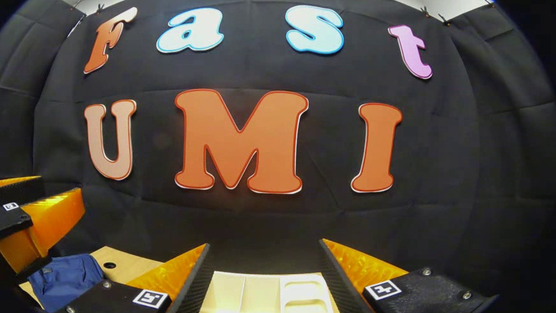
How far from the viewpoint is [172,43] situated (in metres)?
0.477

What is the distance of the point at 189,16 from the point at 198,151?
52.2cm

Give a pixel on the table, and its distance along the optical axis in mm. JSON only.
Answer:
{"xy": [120, 264], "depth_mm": 487}

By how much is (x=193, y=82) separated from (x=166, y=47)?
18.8cm

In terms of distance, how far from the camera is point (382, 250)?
60.2 centimetres

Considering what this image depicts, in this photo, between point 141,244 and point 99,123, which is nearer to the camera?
point 99,123

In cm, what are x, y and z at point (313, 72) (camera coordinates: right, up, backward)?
(10.0, 25.1, -49.8)

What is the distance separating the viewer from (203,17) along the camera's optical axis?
0.481m

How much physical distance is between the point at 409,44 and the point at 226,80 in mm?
662

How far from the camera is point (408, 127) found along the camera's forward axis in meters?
0.533

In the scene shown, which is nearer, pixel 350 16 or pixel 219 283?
pixel 219 283

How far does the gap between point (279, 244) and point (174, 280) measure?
552 mm

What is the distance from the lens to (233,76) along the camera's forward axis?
0.490 m

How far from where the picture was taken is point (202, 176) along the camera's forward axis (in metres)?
0.517

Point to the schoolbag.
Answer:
[66,280]

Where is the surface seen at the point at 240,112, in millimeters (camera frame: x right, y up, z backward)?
(-92, 126, -496)

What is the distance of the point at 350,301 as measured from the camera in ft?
0.228

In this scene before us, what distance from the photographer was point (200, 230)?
1.833 ft
